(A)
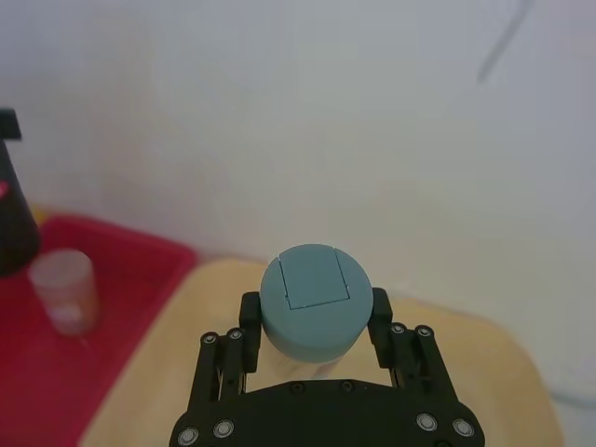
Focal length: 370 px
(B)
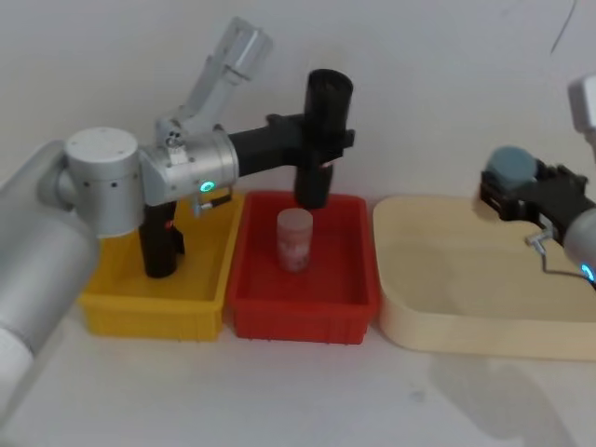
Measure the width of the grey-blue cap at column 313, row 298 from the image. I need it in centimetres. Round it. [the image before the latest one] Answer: 5 centimeters
